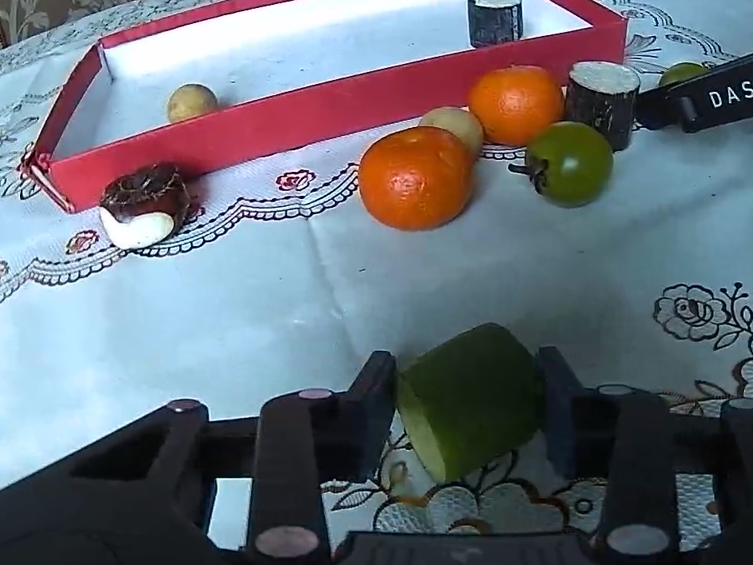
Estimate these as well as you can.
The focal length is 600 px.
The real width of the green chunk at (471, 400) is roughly 3.4cm.
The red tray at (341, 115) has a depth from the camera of 28.2cm.
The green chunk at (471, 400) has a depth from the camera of 13.0cm.
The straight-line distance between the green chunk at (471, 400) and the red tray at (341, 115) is 18.7cm.
